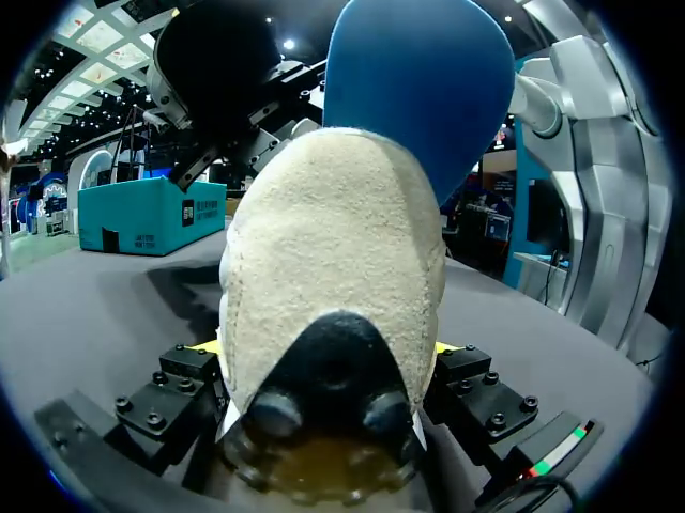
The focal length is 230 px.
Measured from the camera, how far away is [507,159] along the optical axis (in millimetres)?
2406

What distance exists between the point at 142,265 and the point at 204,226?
252mm

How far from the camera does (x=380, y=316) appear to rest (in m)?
0.061

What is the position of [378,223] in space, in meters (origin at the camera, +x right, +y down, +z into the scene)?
(0.013, -0.010, 0.068)

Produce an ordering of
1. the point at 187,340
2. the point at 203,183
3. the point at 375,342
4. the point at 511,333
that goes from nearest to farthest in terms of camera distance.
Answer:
1. the point at 375,342
2. the point at 187,340
3. the point at 511,333
4. the point at 203,183

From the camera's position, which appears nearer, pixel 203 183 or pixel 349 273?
pixel 349 273

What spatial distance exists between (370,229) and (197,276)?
0.911ft

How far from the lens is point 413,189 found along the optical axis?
0.237ft

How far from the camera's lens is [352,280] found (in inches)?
2.50

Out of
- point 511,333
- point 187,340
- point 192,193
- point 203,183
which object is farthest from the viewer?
point 203,183

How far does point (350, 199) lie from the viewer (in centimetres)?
6.8

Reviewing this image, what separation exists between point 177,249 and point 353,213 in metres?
0.441

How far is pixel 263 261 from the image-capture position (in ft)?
0.212

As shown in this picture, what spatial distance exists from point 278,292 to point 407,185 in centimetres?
5.4

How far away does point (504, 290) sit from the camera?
0.298 meters

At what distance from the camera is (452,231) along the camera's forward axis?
279.8 cm

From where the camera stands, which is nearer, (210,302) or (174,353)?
(174,353)

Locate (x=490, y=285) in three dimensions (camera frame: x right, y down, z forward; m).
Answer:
(0.263, 0.050, 0.316)

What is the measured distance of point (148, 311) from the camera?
0.157m

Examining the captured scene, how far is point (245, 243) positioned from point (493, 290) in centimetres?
36.8

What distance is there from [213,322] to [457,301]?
271 mm

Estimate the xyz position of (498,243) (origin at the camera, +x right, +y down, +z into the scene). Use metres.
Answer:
(2.815, -0.225, 3.181)
